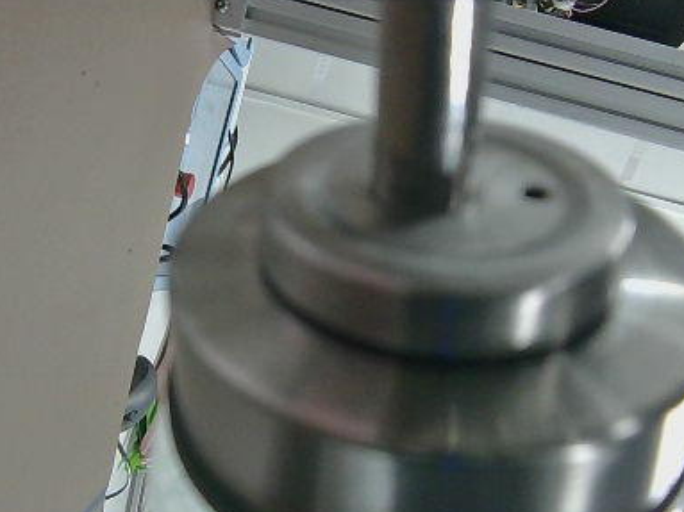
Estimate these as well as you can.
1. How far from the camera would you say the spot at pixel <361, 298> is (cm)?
About 14.8 cm from the camera.
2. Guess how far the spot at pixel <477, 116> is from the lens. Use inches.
That's 6.2 in.
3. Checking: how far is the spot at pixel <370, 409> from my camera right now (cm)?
That's 14.3 cm.
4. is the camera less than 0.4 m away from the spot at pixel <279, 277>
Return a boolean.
true
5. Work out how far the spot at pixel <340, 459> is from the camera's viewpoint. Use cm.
14.2 cm or so.
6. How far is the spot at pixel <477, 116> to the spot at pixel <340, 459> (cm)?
Straight line: 6.9 cm.
